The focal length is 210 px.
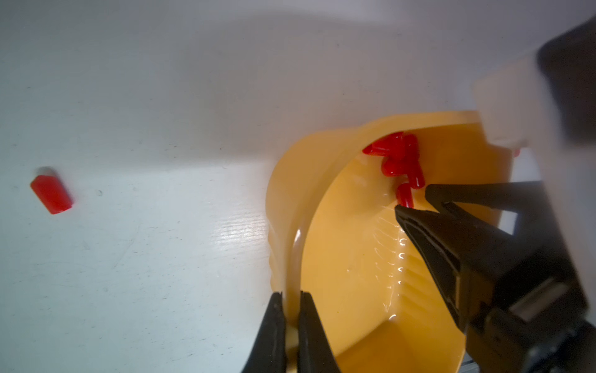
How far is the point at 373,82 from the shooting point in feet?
0.518

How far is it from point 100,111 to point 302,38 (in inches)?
5.40

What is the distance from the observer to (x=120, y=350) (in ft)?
0.598

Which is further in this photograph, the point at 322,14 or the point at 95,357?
the point at 95,357

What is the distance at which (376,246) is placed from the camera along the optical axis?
0.668 feet

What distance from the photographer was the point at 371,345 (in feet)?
0.723

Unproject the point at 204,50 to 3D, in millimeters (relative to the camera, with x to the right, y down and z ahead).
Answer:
(-58, -79, 133)

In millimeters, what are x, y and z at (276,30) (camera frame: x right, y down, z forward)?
(-13, -95, 137)

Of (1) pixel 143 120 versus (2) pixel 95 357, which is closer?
(1) pixel 143 120

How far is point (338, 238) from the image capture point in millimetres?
192

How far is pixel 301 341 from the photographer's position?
6.7cm

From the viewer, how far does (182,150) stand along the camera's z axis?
0.479 ft

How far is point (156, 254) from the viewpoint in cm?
16.4

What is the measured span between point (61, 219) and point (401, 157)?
0.249m

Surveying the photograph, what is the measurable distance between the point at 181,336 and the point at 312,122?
0.212m

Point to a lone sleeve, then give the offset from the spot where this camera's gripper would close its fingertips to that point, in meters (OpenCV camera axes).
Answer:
(51,193), offset (-0.156, -0.045, 0.037)

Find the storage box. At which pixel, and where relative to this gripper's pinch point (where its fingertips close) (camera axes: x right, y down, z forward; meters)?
[355,258], offset (0.058, 0.017, 0.106)

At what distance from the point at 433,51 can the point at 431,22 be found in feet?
0.060

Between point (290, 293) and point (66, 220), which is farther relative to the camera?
point (66, 220)
